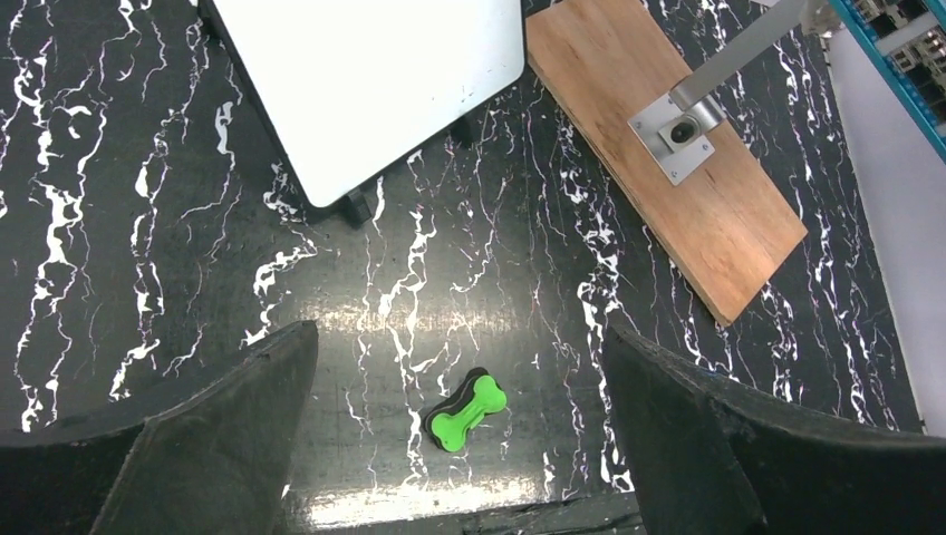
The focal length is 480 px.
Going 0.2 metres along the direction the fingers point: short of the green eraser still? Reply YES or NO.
NO

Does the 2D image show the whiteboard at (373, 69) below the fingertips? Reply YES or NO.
NO

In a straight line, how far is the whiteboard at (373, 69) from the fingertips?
0.327 metres

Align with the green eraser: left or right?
right

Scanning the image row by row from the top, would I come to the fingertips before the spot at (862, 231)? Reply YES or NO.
NO

